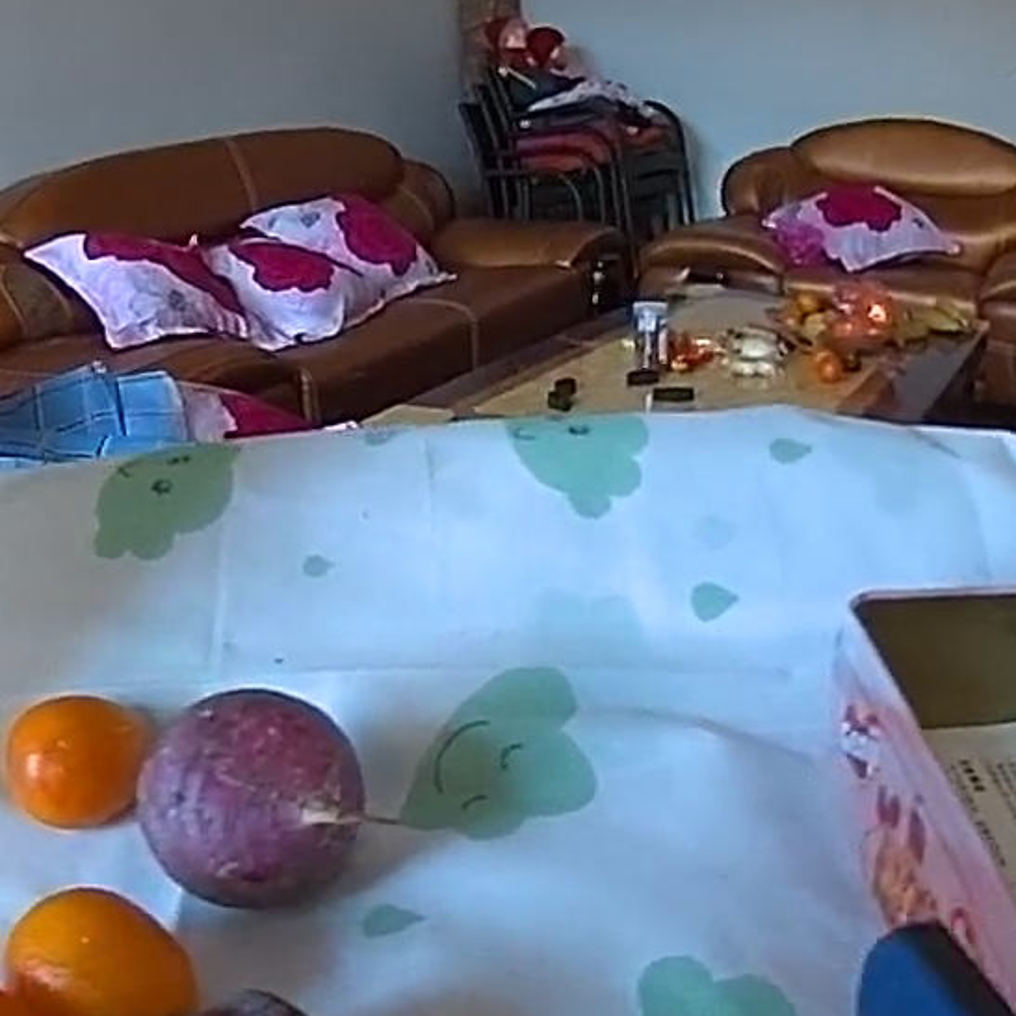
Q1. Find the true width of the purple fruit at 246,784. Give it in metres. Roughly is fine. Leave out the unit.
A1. 0.05

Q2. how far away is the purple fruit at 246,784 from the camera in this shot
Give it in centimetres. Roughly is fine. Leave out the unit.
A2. 24

